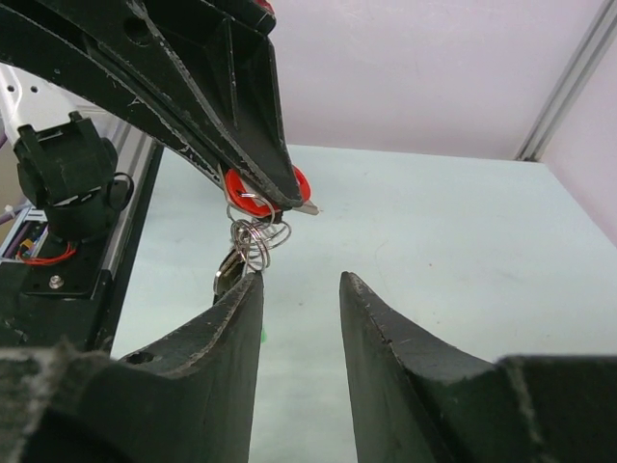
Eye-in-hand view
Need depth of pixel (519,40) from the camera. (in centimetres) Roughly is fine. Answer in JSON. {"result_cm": 70}
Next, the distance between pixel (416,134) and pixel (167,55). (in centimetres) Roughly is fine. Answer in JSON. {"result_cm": 74}
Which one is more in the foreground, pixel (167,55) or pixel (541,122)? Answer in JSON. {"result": "pixel (167,55)"}
